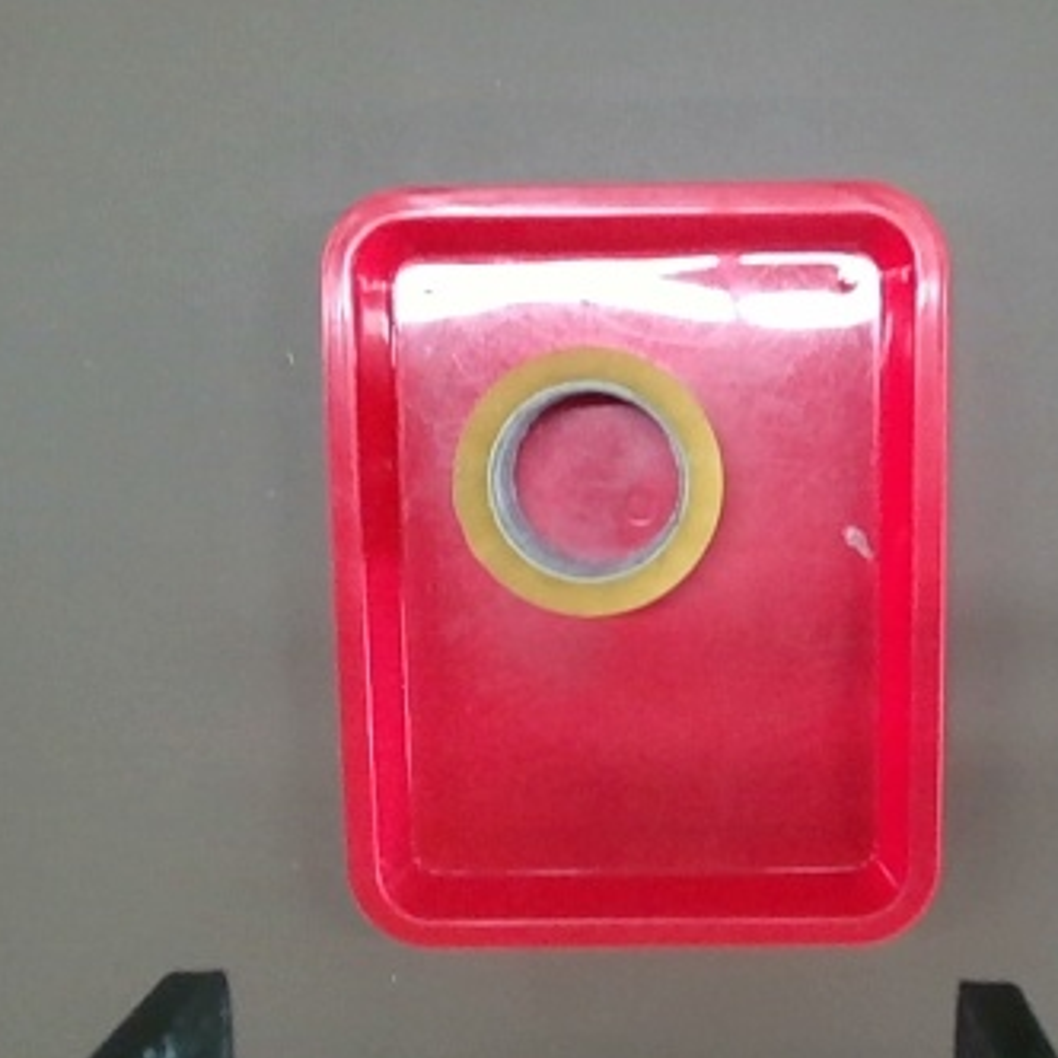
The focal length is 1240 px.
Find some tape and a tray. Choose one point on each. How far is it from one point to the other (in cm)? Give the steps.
Tape: pixel (584, 476), depth ≈ 55.8 cm
Tray: pixel (645, 763), depth ≈ 57.3 cm
Difference in the image plane ≈ 13.5 cm
Depth difference = 57.3 - 55.8 = 1.5 cm
Straight-line distance = √(difference in the image plane² + depth difference²) = √(13.5² + 1.5²) = 13.6 cm
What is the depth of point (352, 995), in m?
0.589
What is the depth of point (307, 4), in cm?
53.6
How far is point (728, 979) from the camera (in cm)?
58.6
